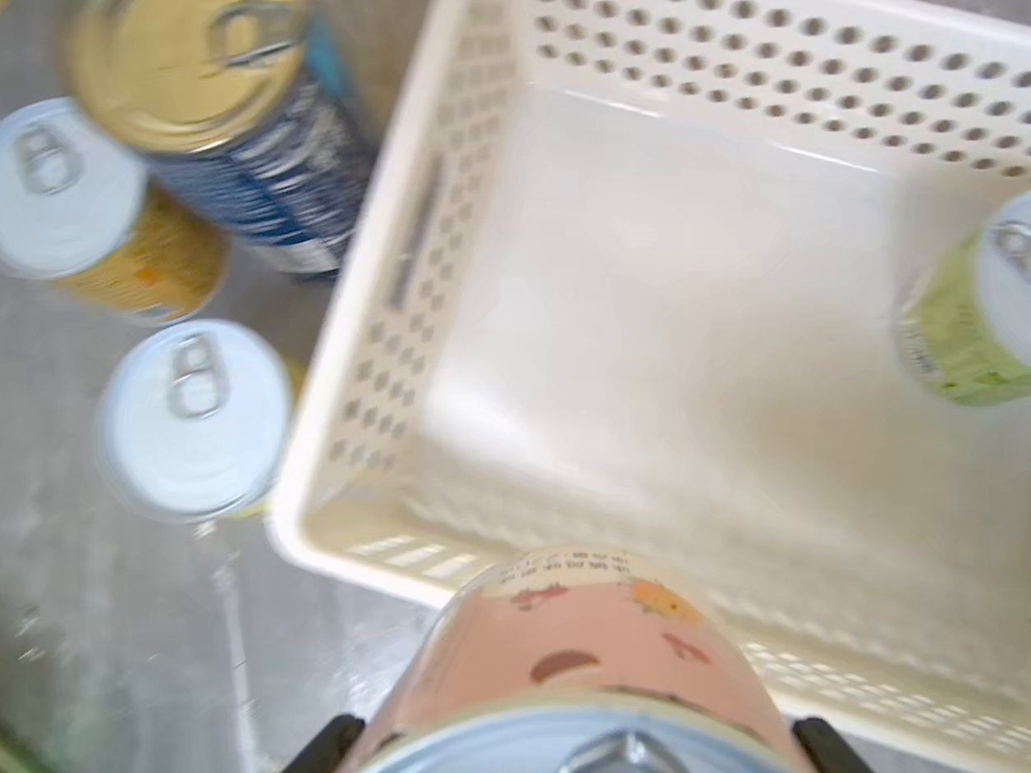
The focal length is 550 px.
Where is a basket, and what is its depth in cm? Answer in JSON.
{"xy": [692, 148], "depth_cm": 29.3}
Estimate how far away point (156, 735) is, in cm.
26.5
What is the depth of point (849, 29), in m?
0.23
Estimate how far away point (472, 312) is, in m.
0.29
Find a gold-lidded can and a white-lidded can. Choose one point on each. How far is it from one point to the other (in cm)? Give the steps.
Gold-lidded can: pixel (199, 63), depth ≈ 19.2 cm
White-lidded can: pixel (199, 404), depth ≈ 22.5 cm
Difference across the image ≈ 11.2 cm
Depth difference = 22.5 - 19.2 = 3.3 cm
Distance = √(difference across the image² + depth difference²) = √(11.2² + 3.3²) = 11.7 cm
